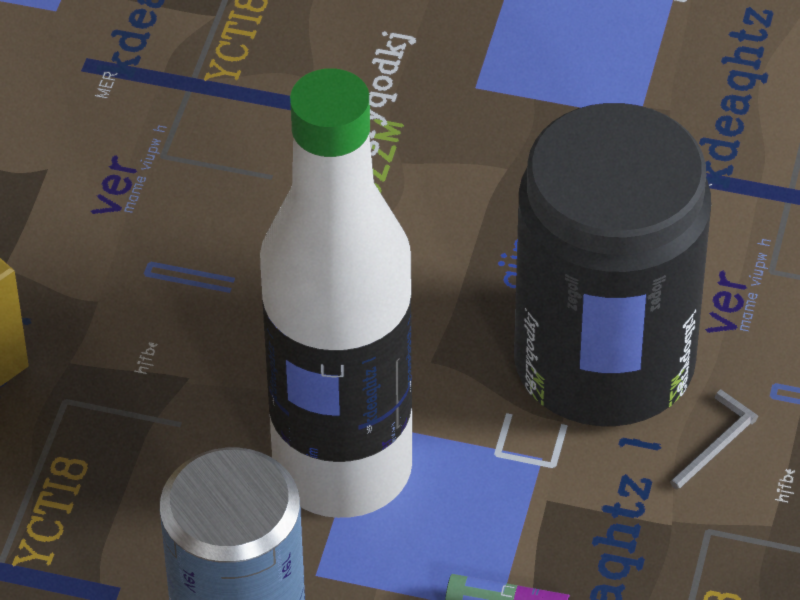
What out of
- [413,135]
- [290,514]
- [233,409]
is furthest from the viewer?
[413,135]

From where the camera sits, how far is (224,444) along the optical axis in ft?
4.85

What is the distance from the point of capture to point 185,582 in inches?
51.39

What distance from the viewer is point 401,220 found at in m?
1.56

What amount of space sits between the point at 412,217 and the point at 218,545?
31.4 cm

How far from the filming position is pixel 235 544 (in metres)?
1.28

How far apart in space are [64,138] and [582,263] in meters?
0.31

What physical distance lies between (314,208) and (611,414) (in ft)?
0.69

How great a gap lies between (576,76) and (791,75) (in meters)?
0.10

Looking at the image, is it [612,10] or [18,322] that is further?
[612,10]

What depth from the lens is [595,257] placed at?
139.5cm

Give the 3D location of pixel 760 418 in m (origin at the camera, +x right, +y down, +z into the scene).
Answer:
(0.156, 0.051, 1.486)

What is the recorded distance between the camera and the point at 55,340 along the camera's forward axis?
4.973 ft

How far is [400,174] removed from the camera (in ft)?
5.17

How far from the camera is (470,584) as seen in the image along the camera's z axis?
1.42 m

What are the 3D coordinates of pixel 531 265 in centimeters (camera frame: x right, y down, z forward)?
(5.5, -1.4, 142.3)

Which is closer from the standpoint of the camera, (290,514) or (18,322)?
(290,514)
